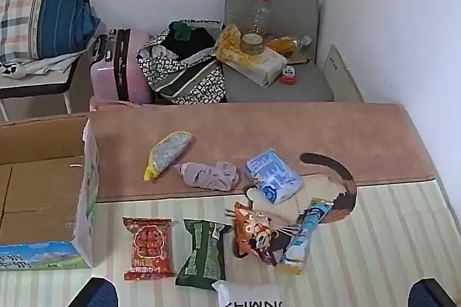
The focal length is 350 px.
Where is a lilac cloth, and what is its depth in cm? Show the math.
Position in the image: (208, 174)
Edges: (181, 176), (240, 176)
Span in the image = 240 - 181 = 59 px
Real span ~ 10.7 cm
Depth = focal length * real span / span in the image = 350 * 10.7 / 59 = 63.5 cm
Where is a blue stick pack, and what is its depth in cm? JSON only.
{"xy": [303, 235], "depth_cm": 59.3}
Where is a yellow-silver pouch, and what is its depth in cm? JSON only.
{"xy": [167, 154], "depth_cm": 63.5}
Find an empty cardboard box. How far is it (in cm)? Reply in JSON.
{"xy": [11, 193], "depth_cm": 55.8}
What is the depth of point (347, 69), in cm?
118.6
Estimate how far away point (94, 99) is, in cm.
119.4
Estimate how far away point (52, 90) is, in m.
1.152
